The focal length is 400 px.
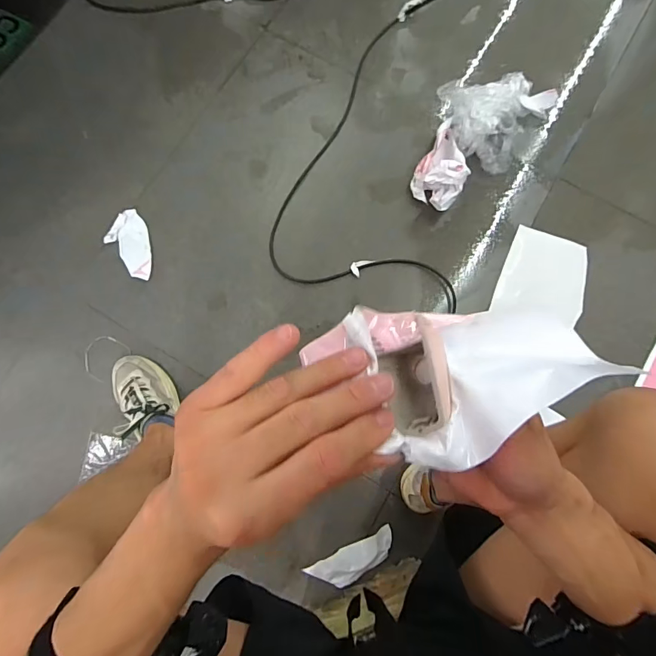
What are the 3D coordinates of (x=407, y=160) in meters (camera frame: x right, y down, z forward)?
(0.178, -0.374, 0.902)

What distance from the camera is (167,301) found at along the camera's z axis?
865 mm

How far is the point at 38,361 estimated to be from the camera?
2.761 feet

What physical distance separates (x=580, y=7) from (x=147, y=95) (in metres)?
0.99

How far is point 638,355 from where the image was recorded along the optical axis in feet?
2.80

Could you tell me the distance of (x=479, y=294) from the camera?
0.87m

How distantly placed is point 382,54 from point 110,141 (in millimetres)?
678

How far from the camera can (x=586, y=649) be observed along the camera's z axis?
1.205 ft

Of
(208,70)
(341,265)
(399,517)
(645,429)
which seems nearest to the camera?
(645,429)

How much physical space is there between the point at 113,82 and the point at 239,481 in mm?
1092

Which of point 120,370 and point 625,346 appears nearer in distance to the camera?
point 120,370

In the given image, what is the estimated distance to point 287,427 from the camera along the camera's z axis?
18.5 centimetres

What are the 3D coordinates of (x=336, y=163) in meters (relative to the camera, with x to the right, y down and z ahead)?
(0.020, -0.373, 0.916)

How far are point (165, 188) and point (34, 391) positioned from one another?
0.51 m

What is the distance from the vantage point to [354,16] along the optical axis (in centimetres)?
98.0

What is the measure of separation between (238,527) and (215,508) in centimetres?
1.3

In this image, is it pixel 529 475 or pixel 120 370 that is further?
pixel 120 370

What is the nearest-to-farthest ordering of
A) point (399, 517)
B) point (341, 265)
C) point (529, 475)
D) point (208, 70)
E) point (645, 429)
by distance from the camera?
1. point (529, 475)
2. point (645, 429)
3. point (399, 517)
4. point (341, 265)
5. point (208, 70)

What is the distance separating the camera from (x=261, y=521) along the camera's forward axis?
173 mm

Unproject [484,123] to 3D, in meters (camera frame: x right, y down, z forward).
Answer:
(0.332, -0.433, 0.855)

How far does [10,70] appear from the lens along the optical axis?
95.4 cm

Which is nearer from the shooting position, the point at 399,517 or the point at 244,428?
the point at 244,428

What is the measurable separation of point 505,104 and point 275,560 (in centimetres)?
103.5
